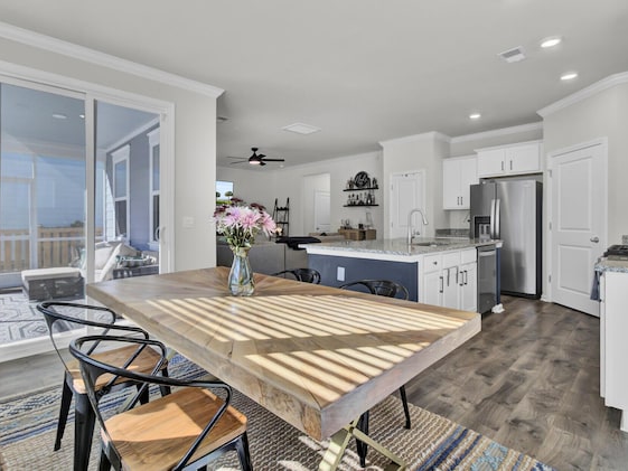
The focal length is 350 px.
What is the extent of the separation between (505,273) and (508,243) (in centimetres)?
46

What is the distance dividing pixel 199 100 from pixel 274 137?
8.36 ft

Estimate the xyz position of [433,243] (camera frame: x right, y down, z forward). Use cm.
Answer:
(136, 9, 402)

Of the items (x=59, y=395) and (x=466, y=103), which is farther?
(x=466, y=103)

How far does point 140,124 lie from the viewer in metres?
3.48

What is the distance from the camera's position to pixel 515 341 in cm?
333

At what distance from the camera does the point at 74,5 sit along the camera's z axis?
240cm

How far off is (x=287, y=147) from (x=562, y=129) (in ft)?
15.1

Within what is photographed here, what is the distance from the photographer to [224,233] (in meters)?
1.63

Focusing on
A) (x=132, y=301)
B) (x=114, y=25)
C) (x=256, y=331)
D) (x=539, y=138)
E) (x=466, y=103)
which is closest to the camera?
(x=256, y=331)

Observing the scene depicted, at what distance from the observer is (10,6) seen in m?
2.40

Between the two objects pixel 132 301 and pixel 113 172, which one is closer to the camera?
pixel 132 301

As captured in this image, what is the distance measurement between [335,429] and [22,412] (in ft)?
7.38

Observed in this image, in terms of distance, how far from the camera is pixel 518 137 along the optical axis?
583 centimetres

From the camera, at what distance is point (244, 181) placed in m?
9.52

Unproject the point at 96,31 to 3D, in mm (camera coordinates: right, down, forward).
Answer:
(-1753, -1641, 2745)

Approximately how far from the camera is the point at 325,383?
0.78 m

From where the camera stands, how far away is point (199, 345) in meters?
1.04

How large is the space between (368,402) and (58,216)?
3.28m

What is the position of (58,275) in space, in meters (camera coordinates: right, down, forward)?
(-2.27, 0.36, 3.01)

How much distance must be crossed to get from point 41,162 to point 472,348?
13.4 feet

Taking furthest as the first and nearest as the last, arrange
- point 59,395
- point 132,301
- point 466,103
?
point 466,103
point 59,395
point 132,301

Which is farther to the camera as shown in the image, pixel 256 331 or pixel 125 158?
pixel 125 158
